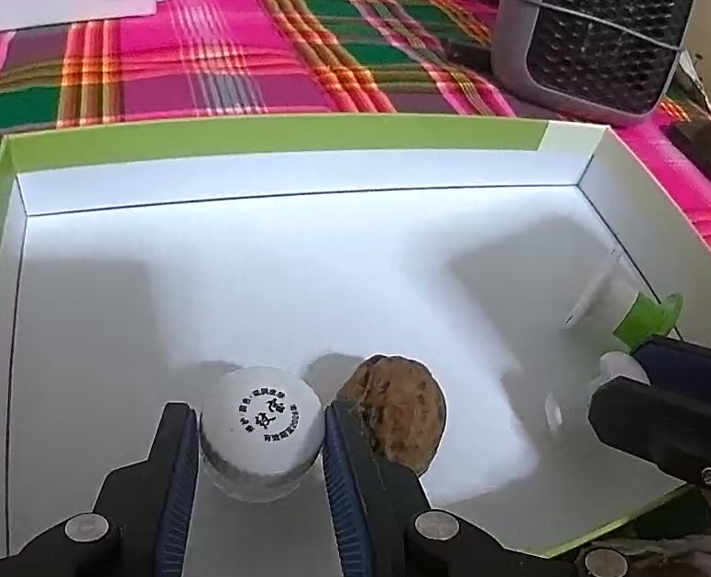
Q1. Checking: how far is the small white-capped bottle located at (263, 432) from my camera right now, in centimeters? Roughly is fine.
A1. Looks like 11 centimeters.

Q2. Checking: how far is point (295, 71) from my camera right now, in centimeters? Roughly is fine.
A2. Looks like 27 centimeters.

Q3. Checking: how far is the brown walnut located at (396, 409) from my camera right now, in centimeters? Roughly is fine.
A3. Looks like 12 centimeters.

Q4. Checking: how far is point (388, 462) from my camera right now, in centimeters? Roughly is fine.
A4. Looks like 10 centimeters.

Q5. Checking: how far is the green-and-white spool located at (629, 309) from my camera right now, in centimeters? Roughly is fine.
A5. Looks like 17 centimeters.

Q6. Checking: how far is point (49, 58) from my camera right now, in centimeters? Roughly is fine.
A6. Looks like 24 centimeters.

